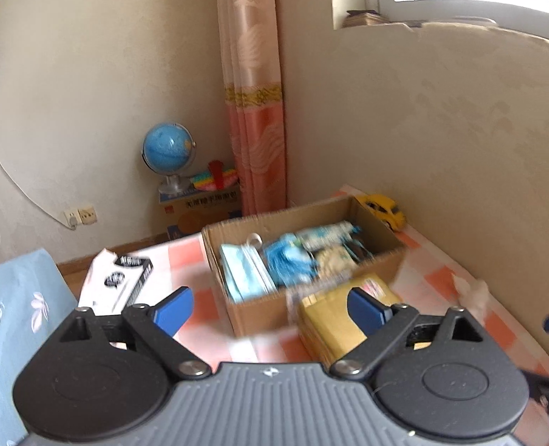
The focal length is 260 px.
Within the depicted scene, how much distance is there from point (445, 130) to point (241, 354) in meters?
0.413

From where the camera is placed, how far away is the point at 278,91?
2.515 feet

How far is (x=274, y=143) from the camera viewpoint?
0.845m

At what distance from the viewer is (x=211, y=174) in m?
1.118

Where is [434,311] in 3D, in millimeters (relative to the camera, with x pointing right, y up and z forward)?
(206, -112, 280)

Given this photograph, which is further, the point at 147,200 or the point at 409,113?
the point at 147,200

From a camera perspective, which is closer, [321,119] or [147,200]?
[321,119]

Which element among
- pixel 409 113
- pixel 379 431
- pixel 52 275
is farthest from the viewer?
pixel 52 275

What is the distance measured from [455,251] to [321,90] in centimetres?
48.0

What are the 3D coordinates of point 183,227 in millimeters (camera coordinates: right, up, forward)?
(-373, -16, 1035)

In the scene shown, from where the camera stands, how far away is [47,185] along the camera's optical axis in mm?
884

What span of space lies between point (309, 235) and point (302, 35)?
572mm

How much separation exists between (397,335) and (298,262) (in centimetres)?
24.5

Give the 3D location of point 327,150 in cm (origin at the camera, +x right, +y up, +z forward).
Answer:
(13.8, 18.7, 65.3)

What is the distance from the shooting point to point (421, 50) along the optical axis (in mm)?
299

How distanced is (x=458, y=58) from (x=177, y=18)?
1064 millimetres

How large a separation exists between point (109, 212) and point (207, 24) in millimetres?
976

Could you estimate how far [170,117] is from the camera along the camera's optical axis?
1020 mm

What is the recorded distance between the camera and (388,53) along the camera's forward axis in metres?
0.365

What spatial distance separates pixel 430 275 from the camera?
33.2cm

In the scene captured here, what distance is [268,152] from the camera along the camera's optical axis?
84.5cm

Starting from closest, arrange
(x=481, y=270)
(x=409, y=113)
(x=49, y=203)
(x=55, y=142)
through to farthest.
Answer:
(x=481, y=270) < (x=409, y=113) < (x=55, y=142) < (x=49, y=203)

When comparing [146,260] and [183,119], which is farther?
[183,119]
